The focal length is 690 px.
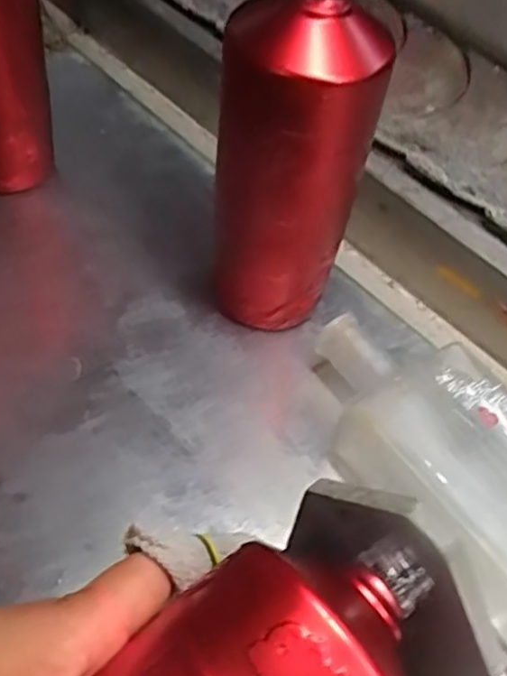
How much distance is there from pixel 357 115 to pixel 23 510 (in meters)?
0.261

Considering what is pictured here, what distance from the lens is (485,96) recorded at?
0.630 metres

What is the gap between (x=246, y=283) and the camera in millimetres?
427

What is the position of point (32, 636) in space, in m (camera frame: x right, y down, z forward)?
(-0.065, 0.087, 0.195)

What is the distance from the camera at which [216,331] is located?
1.418 ft

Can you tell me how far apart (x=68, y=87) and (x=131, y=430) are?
314 millimetres

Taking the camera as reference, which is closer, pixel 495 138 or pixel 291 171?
pixel 291 171

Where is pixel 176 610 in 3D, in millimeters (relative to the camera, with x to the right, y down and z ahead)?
(-24, 86, 213)

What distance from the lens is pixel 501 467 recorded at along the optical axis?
1.146 feet

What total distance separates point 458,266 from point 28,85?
44.5cm

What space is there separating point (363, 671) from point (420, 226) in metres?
0.313

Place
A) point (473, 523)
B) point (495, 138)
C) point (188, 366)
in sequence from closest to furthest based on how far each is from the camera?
point (473, 523) → point (188, 366) → point (495, 138)

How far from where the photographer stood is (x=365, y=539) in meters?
0.234

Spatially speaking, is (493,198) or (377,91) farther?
(493,198)

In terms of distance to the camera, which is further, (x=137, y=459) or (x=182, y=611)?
(x=137, y=459)

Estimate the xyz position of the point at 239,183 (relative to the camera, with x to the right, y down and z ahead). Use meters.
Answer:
(-0.008, -0.088, 0.405)

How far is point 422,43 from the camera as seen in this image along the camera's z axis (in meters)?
0.675

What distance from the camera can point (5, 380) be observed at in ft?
1.255

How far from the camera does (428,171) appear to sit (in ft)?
1.626

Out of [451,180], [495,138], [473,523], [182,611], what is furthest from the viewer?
[495,138]

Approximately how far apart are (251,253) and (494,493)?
0.629 feet

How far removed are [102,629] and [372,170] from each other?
0.331 meters

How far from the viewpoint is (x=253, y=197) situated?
400 mm
